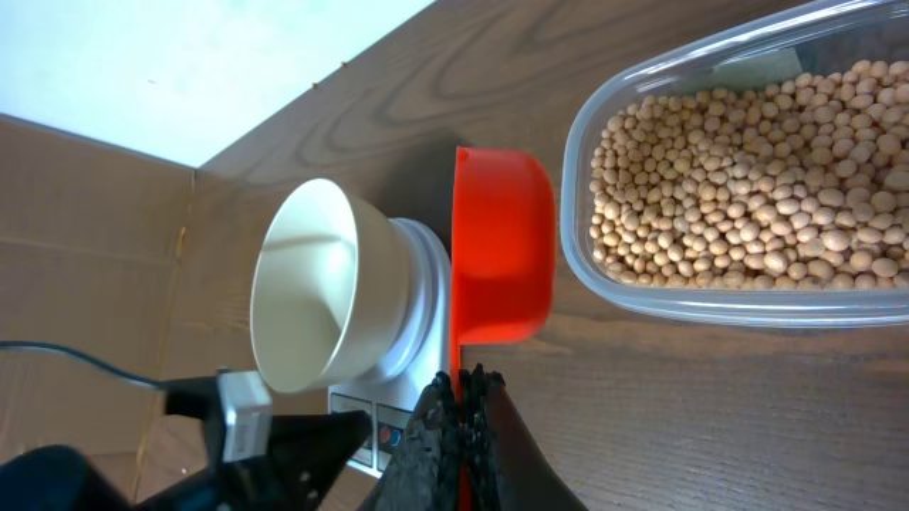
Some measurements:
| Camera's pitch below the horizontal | 44 degrees |
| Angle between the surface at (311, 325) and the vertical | 20 degrees |
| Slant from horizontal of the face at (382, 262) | 75 degrees |
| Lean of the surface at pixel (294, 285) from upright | 14 degrees |
